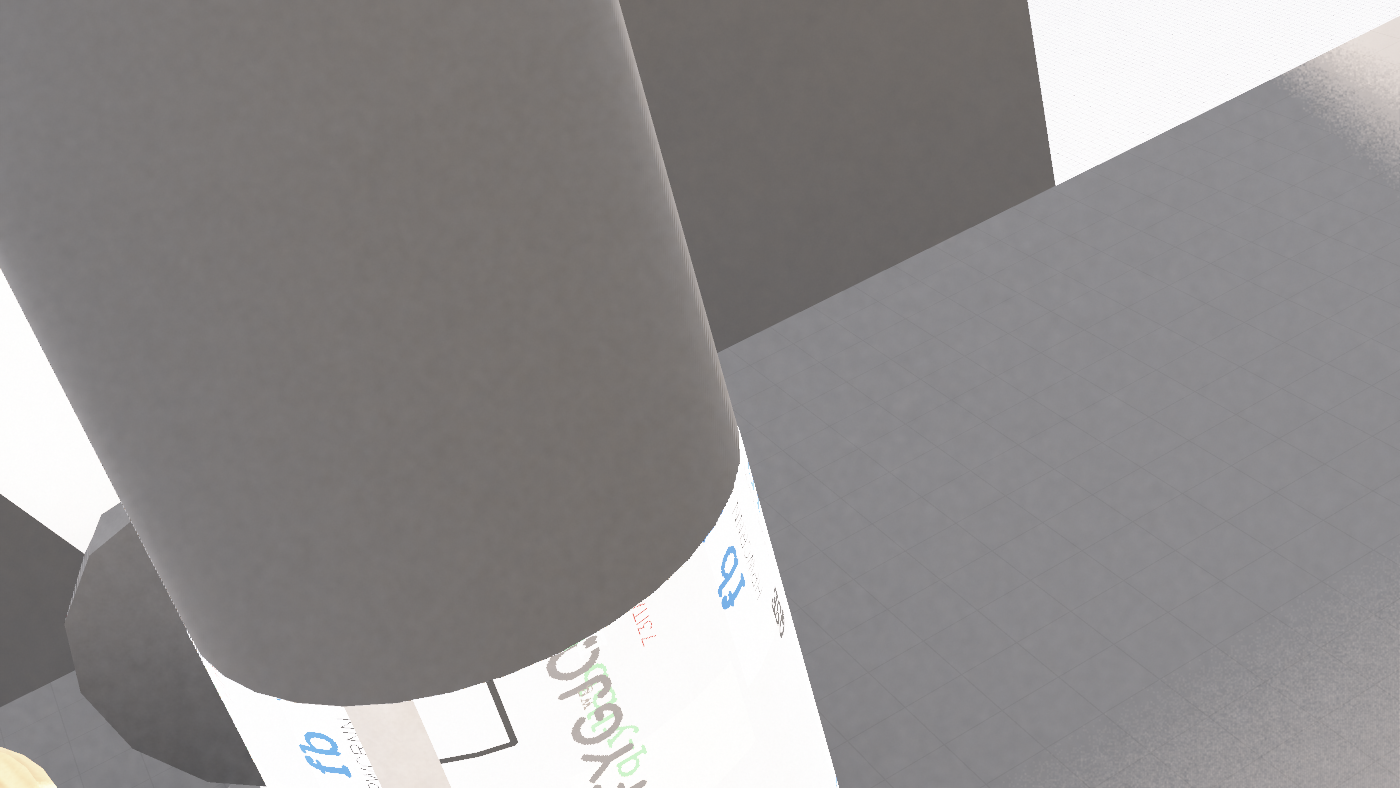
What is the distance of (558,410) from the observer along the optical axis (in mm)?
223

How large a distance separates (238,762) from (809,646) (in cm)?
16.6

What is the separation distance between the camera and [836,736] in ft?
1.42

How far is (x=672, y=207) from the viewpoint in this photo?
9.67 inches

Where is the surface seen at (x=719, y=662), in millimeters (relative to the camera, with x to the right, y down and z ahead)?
(3, 39, 257)

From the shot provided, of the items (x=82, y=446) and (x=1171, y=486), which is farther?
(x=1171, y=486)

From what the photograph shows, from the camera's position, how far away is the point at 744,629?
262 millimetres

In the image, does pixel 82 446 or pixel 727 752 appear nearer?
pixel 727 752

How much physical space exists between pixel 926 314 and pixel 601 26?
37.6 cm

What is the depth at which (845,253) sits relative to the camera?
1039 millimetres

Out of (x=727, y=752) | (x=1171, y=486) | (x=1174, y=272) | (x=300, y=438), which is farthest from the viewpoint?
(x=1174, y=272)

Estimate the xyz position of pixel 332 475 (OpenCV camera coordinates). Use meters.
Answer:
(-0.045, 0.010, 0.216)

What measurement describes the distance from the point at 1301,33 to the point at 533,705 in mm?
2670

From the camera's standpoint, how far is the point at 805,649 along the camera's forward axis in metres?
0.46

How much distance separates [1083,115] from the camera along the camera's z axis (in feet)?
8.61

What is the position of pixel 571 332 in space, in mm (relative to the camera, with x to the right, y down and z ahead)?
(-16, -8, 221)

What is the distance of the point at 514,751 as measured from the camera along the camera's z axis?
0.24 meters

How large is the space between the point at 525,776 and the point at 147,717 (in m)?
0.12

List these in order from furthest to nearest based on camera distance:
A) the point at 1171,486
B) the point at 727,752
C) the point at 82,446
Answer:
1. the point at 1171,486
2. the point at 82,446
3. the point at 727,752

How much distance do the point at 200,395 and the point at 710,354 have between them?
0.07 metres

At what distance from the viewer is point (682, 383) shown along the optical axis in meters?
0.24

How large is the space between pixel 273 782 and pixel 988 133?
850mm

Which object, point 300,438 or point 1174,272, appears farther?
point 1174,272
